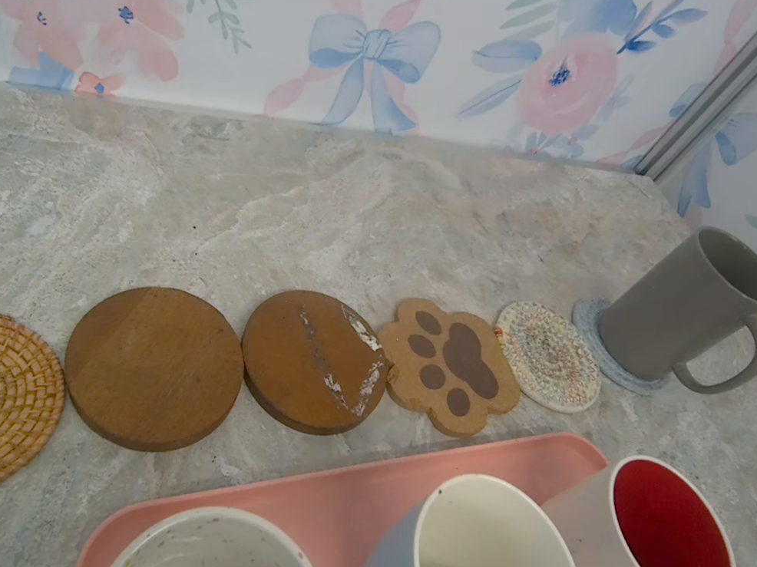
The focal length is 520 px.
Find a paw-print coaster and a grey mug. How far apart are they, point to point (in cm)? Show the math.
Paw-print coaster: pixel (450, 378), depth ≈ 39.8 cm
Grey mug: pixel (711, 288), depth ≈ 41.0 cm
Gap across the image ≈ 22.1 cm
Depth gap = 41.0 - 39.8 = 1.2 cm
Total distance = sqrt(gap across the image^2 + depth gap^2) = sqrt(22.1^2 + 1.2^2) = 22.1 cm
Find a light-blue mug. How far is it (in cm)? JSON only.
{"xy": [475, 548], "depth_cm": 27.1}
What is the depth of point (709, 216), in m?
0.724
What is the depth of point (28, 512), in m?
0.266
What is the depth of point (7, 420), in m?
0.283
